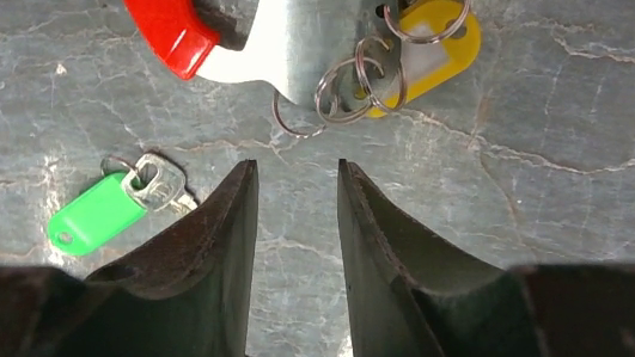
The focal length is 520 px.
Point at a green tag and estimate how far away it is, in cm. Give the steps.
Position in the image: (99, 214)
Edges: (80, 196), (110, 239)
Span in pixels = sqrt((110 - 80)**2 + (239 - 196)**2) = 52 px
Actual span ~ 2.1 cm
Depth = focal length * actual span / span in pixels = 520 * 2.1 / 52 = 21.0 cm
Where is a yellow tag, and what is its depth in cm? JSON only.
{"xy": [434, 63], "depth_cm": 15.1}
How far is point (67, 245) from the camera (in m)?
0.213
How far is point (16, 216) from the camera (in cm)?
22.9
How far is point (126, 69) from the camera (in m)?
0.185
